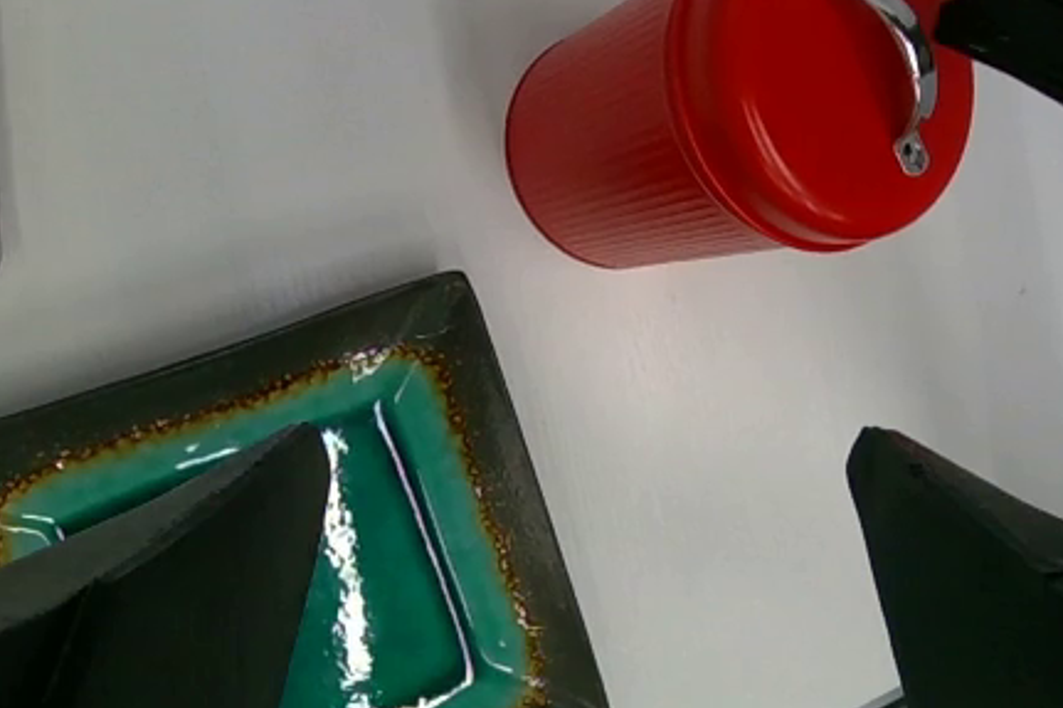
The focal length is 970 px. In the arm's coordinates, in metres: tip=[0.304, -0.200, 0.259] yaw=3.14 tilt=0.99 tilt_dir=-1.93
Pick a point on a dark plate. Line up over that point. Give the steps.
Dark plate: pixel (442, 679)
Spot straight below the gripper: (306, 397)
Error right in the picture ≈ 0.056 m
Error up in the picture ≈ -0.114 m
Picture right, in the arm's axes = (cos(yaw), sin(yaw)) = (cos(3.14), sin(3.14)) = (-1.000, 0.002)
Picture up, in the arm's axes = (-sin(yaw), cos(yaw)) = (-0.002, -1.000)
Move = error right * picture right + error up * picture up = 0.056 * (-1.000, 0.002) + (-0.114) * (-0.002, -1.000) = (-0.056, 0.114) m
New position = tip + move = (0.304, -0.200) + (-0.056, 0.114) = (0.248, -0.086) m
Distance to move = sqrt((-0.056)^2 + 0.114^2) = 0.127 m
Already lined up (within 0.02 m)? 0.127 >= 0.02, so no
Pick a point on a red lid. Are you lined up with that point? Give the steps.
Red lid: pixel (792, 85)
Spot straight below the gripper: (306, 397)
Error right in the picture ≈ 0.105 m
Error up in the picture ≈ 0.094 m
Picture right, in the arm's axes = (cos(yaw), sin(yaw)) = (cos(3.14), sin(3.14)) = (-1.000, 0.002)
Picture up, in the arm's axes = (-sin(yaw), cos(yaw)) = (-0.002, -1.000)
Move = error right * picture right + error up * picture up = 0.105 * (-1.000, 0.002) + 0.094 * (-0.002, -1.000) = (-0.105, -0.094) m
New position = tip + move = (0.304, -0.200) + (-0.105, -0.094) = (0.199, -0.294) m
Distance to move = sqrt((-0.105)^2 + (-0.094)^2) = 0.141 m
Lined up (within 0.02 m)? 0.141 >= 0.02, so no
